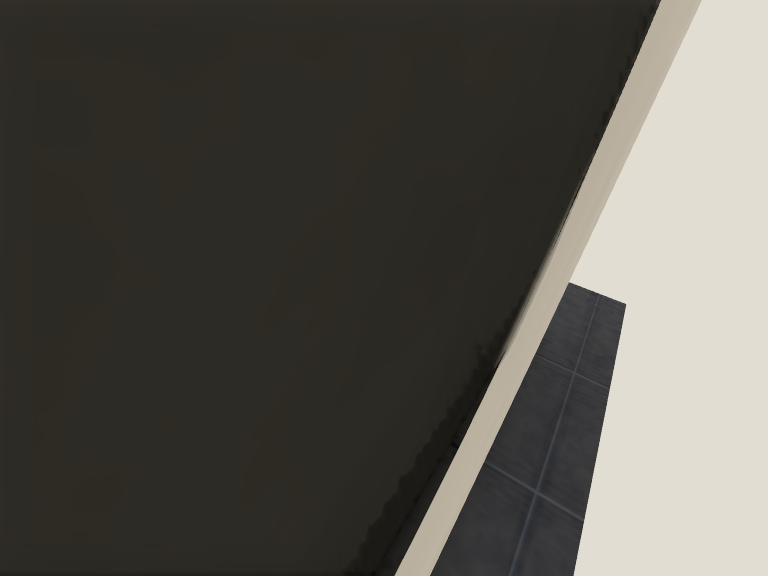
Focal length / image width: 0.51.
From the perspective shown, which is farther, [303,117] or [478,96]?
[478,96]

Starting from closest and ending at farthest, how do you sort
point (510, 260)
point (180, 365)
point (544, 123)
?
point (180, 365)
point (544, 123)
point (510, 260)

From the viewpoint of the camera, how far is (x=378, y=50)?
13.1 centimetres

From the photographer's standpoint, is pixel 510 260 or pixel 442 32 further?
pixel 510 260

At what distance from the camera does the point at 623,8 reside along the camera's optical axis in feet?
1.71

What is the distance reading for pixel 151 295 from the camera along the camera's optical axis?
0.313 ft

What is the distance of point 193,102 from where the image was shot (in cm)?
8.5

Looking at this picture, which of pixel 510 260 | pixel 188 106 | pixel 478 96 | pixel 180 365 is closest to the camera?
pixel 188 106

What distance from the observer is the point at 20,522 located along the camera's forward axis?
0.296 ft

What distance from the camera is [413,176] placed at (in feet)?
0.63

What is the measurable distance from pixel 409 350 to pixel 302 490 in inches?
4.78

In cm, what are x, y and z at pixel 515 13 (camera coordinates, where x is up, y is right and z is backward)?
(14.7, 7.1, -21.7)

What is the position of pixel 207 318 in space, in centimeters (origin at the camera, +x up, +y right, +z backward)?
(-0.9, -5.0, -11.4)

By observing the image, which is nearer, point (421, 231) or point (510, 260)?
point (421, 231)

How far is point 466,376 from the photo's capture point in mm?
672

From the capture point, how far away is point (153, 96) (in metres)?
0.08

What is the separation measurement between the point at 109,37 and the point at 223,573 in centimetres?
21.4

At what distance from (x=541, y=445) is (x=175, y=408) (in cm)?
101.6

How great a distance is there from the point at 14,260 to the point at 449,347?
1.316 ft

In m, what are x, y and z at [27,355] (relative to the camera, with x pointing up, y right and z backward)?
(-0.013, -0.068, -0.077)

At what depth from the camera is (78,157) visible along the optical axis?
0.07 meters

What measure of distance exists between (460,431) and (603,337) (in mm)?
707

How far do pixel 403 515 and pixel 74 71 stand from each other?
0.78 m
